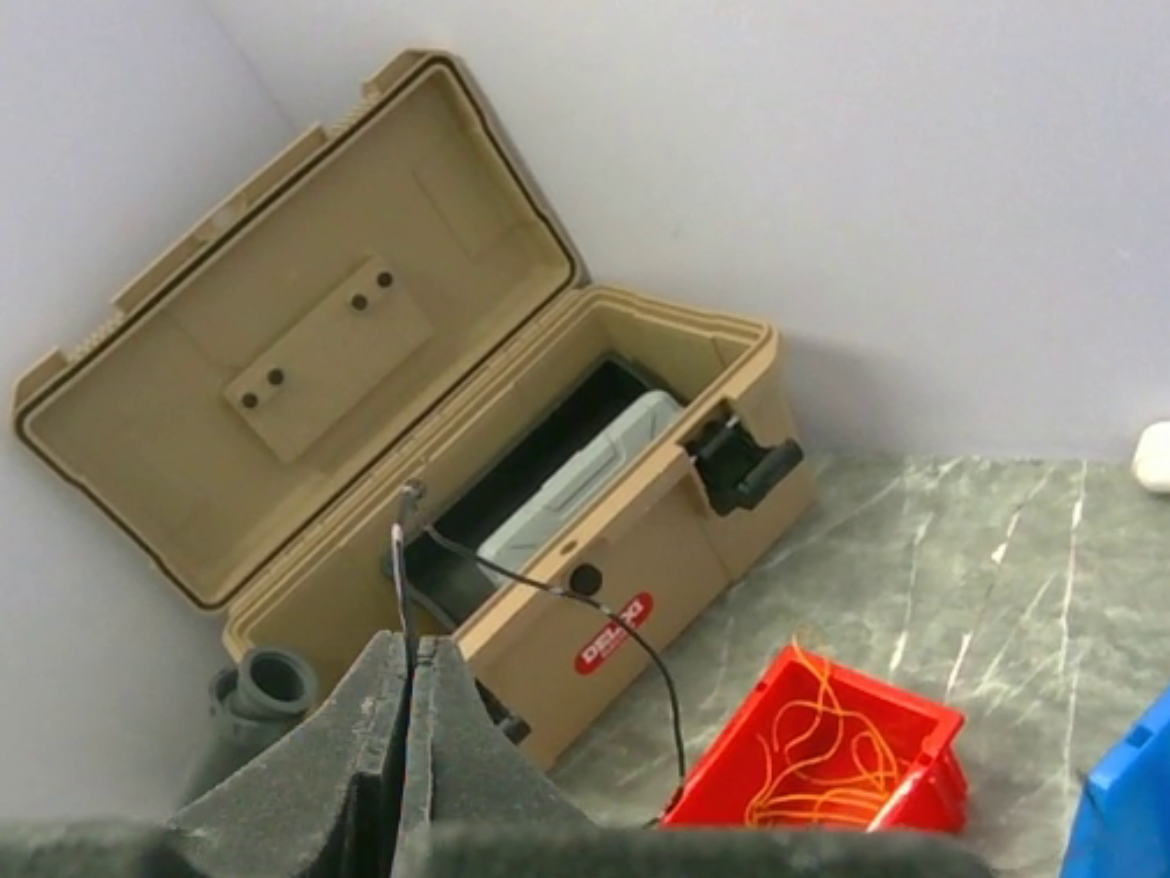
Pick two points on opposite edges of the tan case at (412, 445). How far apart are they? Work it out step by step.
Real size ≈ 43.6 cm
Edges: (225, 629), (585, 276)
Apparent size = √((585 − 225)² + (629 − 276)²) = 504 px
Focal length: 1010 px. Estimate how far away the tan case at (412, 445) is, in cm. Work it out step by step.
Distance from the camera = focal length × real size ÷ apparent size = 1010 × 43.6 ÷ 504 = 87.4 cm
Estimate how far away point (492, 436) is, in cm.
87.1
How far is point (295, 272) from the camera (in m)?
0.803
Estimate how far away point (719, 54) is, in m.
0.650
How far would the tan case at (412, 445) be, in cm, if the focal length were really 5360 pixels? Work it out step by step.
Distance from the camera = focal length × real size ÷ apparent size = 5360 × 43.6 ÷ 504 = 463.7 cm
